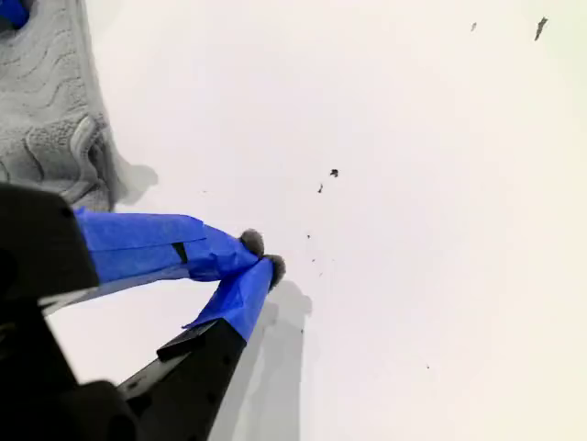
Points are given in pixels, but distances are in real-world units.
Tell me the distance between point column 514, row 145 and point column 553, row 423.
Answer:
Around 9.0 centimetres.
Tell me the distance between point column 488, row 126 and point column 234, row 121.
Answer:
Around 11.3 centimetres.
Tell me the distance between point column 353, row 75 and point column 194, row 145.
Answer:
Around 8.4 centimetres.
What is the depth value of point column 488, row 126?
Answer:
Maybe 15.5 centimetres.
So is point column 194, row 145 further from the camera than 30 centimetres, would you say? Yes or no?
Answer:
No
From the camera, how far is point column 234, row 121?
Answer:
Somewhere near 20.2 centimetres.
